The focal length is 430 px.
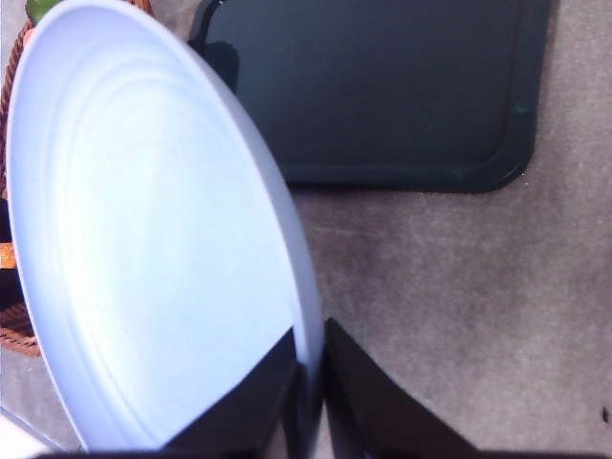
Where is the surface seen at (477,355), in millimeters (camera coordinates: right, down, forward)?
(75, 58, 199)

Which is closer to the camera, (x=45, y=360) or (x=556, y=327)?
(x=556, y=327)

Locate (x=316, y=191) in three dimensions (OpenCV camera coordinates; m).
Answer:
(0.001, -0.023, 0.266)

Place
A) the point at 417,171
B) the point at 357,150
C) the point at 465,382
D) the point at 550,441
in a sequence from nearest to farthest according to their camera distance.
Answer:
the point at 550,441 → the point at 465,382 → the point at 417,171 → the point at 357,150

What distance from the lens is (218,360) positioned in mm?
155

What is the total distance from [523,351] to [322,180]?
0.137m

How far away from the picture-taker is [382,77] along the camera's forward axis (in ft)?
0.829

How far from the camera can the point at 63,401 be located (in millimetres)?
207

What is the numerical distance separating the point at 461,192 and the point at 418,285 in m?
0.052

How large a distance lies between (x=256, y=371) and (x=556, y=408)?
0.488 feet

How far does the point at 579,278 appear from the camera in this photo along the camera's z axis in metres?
0.184

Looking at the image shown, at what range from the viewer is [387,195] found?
0.788 feet

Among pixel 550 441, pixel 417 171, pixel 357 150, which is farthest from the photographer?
pixel 357 150

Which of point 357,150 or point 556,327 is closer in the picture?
point 556,327

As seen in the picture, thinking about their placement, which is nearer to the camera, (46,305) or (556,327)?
(556,327)

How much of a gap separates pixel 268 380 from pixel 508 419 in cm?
14.6

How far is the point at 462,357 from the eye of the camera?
202 mm

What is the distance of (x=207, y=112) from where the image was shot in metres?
0.131

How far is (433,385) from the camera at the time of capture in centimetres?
20.6

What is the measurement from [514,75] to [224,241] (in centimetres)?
16.4

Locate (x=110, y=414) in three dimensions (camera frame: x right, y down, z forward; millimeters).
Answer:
(-95, 86, 202)

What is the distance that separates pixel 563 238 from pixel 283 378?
6.17 inches

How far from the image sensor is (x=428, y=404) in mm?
205
